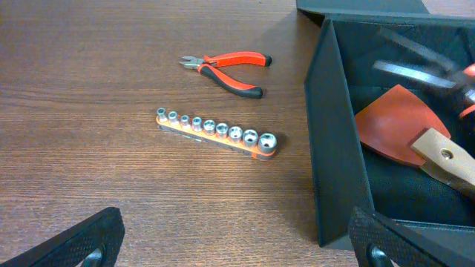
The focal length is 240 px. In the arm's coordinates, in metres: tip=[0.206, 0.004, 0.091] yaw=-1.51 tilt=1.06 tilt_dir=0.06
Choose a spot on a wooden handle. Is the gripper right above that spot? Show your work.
Wooden handle: at (449, 165)
Going straight down, the gripper lands at: (235, 256)
Offset right in the image ~ 0.184 m
Offset up in the image ~ 0.070 m
Image right, in the arm's axes = (cos(yaw), sin(yaw)) = (cos(-1.51), sin(-1.51)) = (0.061, -0.998)
Image up, in the arm's axes = (-sin(yaw), cos(yaw)) = (0.998, 0.061)
Move = offset right * image right + offset up * image up = 0.184 * (0.061, -0.998) + 0.070 * (0.998, 0.061) = (0.081, -0.179) m
New position = tip + move = (0.206, 0.004) + (0.081, -0.179) = (0.287, -0.175) m
Length of the move = sqrt(0.081**2 + (-0.179)**2) = 0.196 m
Lined up (within 0.02 m)? 0.196 >= 0.02, so no
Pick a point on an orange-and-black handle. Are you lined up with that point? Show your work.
Orange-and-black handle: at (245, 90)
Going straight down, the gripper lands at: (235, 256)
Offset right in the image ~ 0.009 m
Offset up in the image ~ 0.162 m
Image right, in the arm's axes = (cos(yaw), sin(yaw)) = (cos(-1.51), sin(-1.51)) = (0.061, -0.998)
Image up, in the arm's axes = (-sin(yaw), cos(yaw)) = (0.998, 0.061)
Move = offset right * image right + offset up * image up = 0.009 * (0.061, -0.998) + 0.162 * (0.998, 0.061) = (0.162, 0.001) m
New position = tip + move = (0.206, 0.004) + (0.162, 0.001) = (0.368, 0.005) m
Length of the move = sqrt(0.162**2 + 0.001**2) = 0.162 m
Lined up (within 0.02 m)? 0.162 >= 0.02, so no
